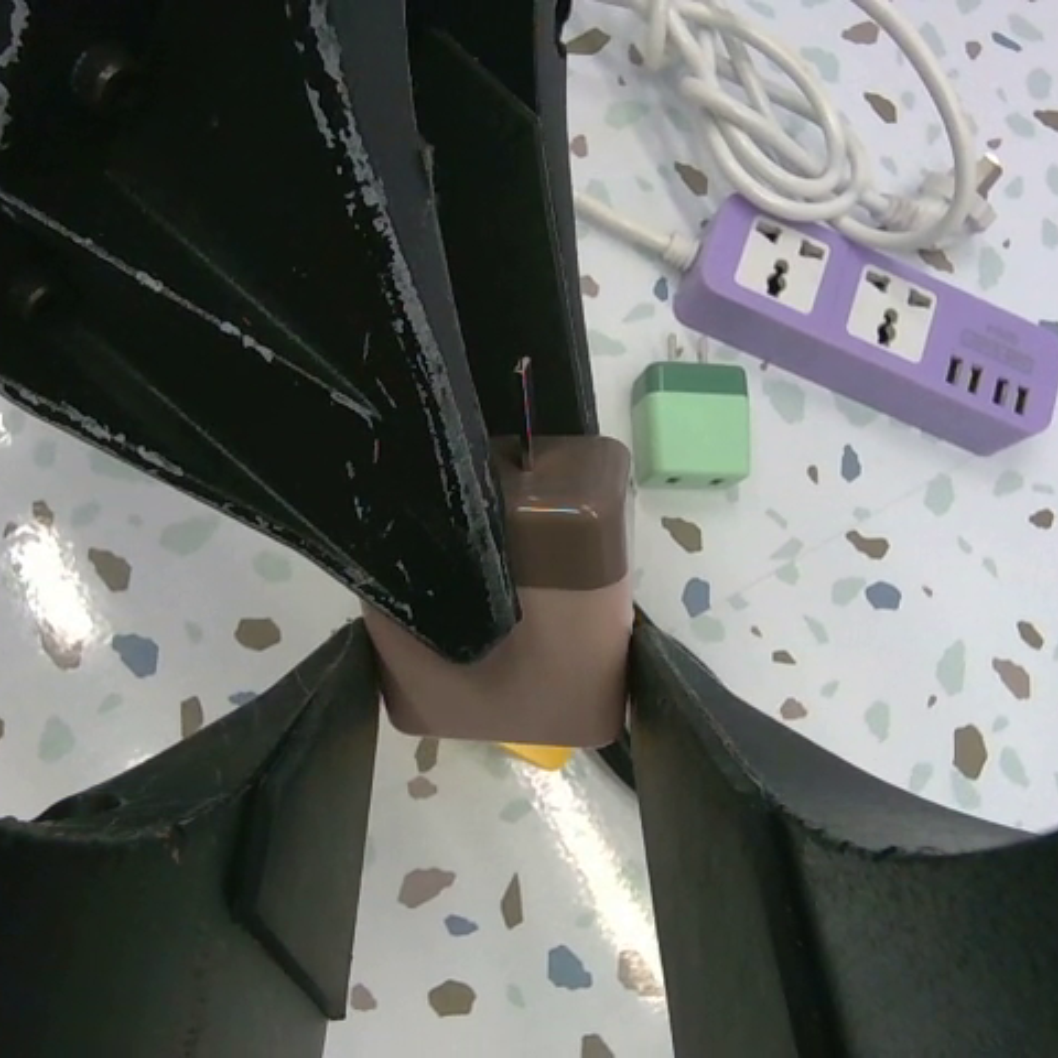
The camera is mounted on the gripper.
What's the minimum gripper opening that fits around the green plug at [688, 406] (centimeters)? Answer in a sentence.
The estimated width of the green plug at [688, 406] is 4 cm.
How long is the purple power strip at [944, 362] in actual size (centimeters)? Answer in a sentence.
The longest side of the purple power strip at [944, 362] is approximately 16 cm.
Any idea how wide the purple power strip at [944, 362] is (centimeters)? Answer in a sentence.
The purple power strip at [944, 362] is approximately 6 cm in width.
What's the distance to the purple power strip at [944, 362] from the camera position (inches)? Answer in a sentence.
Along the camera's viewing axis, the purple power strip at [944, 362] is 14 in out.
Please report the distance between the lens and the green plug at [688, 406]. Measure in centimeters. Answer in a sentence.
The distance between the lens and the green plug at [688, 406] is 33 cm.
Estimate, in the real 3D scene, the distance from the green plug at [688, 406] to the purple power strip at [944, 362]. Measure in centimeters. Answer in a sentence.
Going straight from the green plug at [688, 406] to the purple power strip at [944, 362] covers 11 cm.
